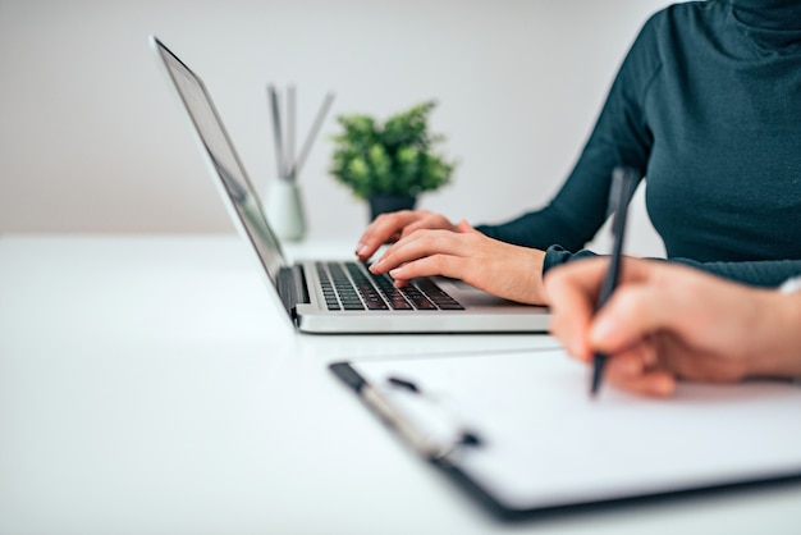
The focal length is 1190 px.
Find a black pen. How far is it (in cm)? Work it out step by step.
Pixel: (619, 213)
Edge pixels: (594, 394), (625, 167)
Span in the image = √((625 - 594)² + (394 - 167)²) = 229 px
Physical span ≈ 13.1 cm
Distance from the camera = focal length × physical span / span in the image = 1190 × 13.1 / 229 = 68.1 cm
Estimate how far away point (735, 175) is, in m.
1.19
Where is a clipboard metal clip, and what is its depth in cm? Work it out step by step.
Pixel: (420, 419)
Edge pixels: (365, 385), (479, 446)
Span in the image = √((479 - 365)² + (446 - 385)²) = 129 px
Physical span ≈ 7.4 cm
Distance from the camera = focal length × physical span / span in the image = 1190 × 7.4 / 129 = 68.3 cm
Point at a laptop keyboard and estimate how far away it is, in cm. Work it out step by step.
Pixel: (378, 289)
Edge pixels: (320, 280), (463, 307)
Span in the image = √((463 - 320)² + (307 - 280)²) = 146 px
Physical span ≈ 12.5 cm
Distance from the camera = focal length × physical span / span in the image = 1190 × 12.5 / 146 = 101.9 cm
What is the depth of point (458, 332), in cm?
91.9
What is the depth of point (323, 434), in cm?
70.7
